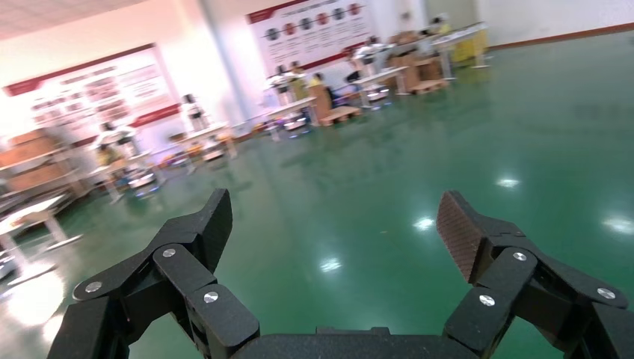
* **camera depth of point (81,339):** 7.5 cm.
